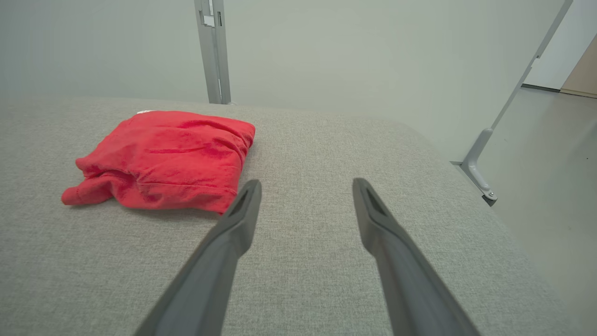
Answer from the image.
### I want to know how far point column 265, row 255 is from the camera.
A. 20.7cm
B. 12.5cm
A.

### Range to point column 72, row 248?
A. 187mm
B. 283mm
A.

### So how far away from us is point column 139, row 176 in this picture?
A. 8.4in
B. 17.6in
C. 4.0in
A.

